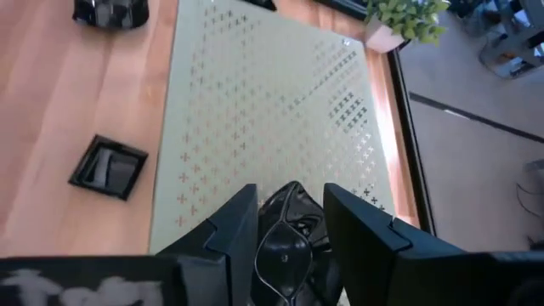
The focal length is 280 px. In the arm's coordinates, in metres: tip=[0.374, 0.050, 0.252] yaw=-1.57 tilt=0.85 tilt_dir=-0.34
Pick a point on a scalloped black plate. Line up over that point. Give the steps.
Scalloped black plate: at (285, 242)
Spot straight below the gripper: (230, 235)
Offset right in the picture ≈ 0.035 m
Offset up in the picture ≈ -0.006 m
Picture right, in the arm's axes = (cos(yaw), sin(yaw)) = (cos(-1.57), sin(-1.57)) = (0.001, -1.000)
Picture up, in the arm's axes = (-sin(yaw), cos(yaw)) = (1.000, 0.001)
Move = offset right × picture right + offset up × picture up = 0.035 × (0.001, -1.000) + (-0.006) × (1.000, 0.001) = (-0.006, -0.035) m
New position = tip + move = (0.374, 0.050) + (-0.006, -0.035) = (0.368, 0.015) m
Length of the move = √((-0.006)² + (-0.035)²) = 0.036 m
Lined up before the move (within 0.02 m)? 0.036 ≥ 0.02, so no
